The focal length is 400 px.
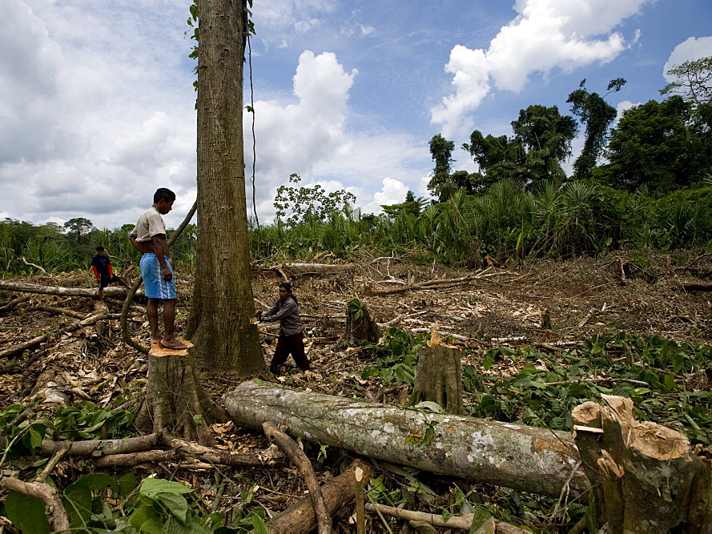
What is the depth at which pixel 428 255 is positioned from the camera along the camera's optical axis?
10689 mm

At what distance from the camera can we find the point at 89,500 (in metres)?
1.68

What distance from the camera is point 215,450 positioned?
241 cm

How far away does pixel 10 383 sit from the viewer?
349 centimetres

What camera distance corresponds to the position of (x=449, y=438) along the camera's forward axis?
2.14 m

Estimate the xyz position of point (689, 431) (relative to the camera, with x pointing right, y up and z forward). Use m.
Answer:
(2.11, -1.04, 2.61)

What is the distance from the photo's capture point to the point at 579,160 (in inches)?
1306

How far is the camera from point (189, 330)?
11.8ft

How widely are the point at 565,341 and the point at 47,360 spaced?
18.2 feet

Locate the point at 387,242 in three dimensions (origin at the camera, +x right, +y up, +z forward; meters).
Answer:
(0.94, 0.75, 12.24)

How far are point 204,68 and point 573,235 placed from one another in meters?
9.47

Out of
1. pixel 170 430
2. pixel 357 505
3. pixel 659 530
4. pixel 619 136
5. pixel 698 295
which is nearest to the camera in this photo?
pixel 659 530

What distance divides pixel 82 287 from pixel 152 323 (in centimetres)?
404

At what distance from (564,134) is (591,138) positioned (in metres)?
2.83

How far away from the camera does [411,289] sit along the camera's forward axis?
7529 millimetres

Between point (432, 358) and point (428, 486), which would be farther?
point (432, 358)

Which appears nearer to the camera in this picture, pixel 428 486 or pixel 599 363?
pixel 428 486

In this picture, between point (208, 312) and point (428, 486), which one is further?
point (208, 312)

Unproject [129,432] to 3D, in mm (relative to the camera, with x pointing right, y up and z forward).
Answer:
(-1507, -1102, 2604)

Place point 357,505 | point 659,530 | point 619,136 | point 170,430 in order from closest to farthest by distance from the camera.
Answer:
point 659,530, point 357,505, point 170,430, point 619,136

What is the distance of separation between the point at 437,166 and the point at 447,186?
19.8 m

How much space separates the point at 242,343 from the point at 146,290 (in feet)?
3.00

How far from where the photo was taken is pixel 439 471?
7.02ft
